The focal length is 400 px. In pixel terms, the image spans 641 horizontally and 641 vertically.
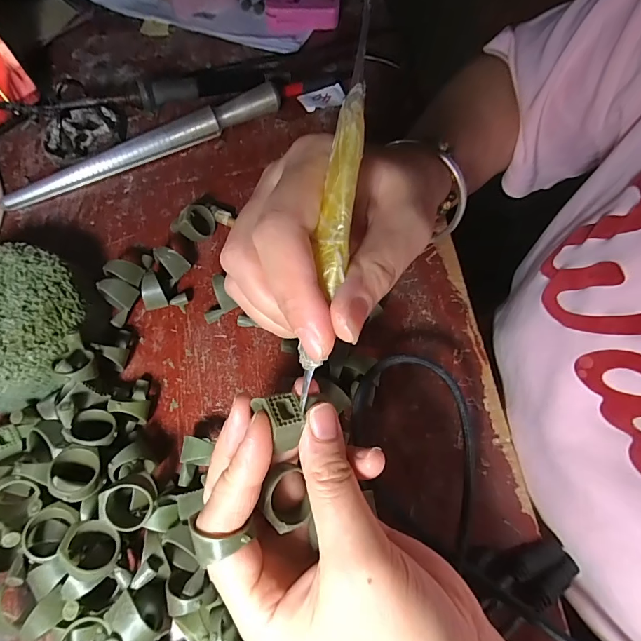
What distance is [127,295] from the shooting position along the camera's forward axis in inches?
10.28

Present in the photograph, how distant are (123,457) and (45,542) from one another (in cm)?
5.6

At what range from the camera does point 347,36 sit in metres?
0.400

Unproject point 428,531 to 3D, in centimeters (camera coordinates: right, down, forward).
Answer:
(5.8, 11.6, 22.0)

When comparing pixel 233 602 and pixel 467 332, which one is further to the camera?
pixel 467 332

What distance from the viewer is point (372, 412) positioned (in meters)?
0.250

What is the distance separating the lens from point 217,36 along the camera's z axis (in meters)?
0.392

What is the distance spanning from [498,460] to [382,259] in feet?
0.537

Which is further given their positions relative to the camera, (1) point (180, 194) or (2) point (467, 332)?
(1) point (180, 194)

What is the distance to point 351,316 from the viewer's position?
0.136 m

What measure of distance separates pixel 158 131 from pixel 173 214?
0.072 meters

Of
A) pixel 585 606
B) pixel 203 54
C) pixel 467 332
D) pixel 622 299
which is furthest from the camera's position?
pixel 203 54

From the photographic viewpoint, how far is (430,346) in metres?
0.272

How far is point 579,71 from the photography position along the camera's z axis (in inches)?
9.83

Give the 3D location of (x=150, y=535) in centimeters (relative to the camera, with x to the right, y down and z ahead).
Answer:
(-9.0, 11.4, 19.8)

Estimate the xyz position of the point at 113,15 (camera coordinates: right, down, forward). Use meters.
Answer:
(-0.218, -0.319, 0.403)

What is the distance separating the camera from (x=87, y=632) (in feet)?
0.594

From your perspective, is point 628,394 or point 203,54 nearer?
point 628,394

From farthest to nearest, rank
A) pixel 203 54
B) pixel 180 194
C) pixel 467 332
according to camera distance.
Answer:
pixel 203 54, pixel 180 194, pixel 467 332

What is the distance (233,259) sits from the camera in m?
0.154

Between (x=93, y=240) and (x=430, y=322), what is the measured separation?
262 millimetres

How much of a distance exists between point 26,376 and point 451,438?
0.257 meters

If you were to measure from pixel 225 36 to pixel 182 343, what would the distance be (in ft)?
1.059
